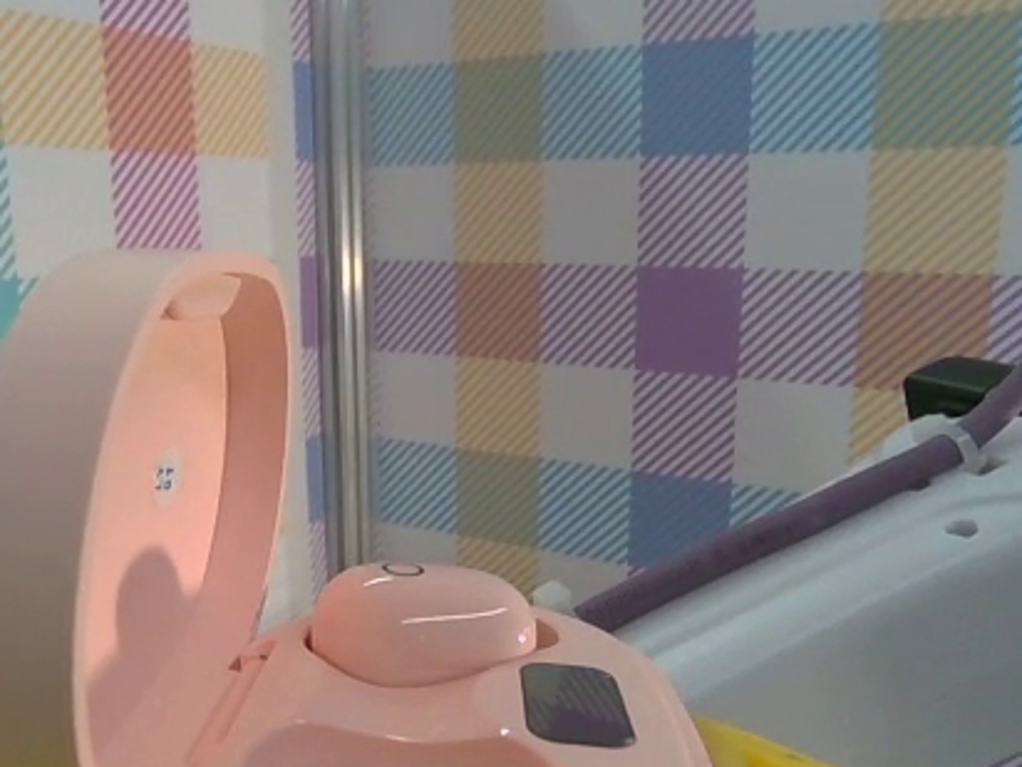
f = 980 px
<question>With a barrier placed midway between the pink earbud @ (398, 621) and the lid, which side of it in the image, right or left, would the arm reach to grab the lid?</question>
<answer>left</answer>
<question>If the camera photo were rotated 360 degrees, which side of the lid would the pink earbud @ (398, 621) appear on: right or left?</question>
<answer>right</answer>
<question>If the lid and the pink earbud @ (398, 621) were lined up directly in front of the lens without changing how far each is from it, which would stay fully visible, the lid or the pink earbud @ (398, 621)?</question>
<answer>the lid</answer>
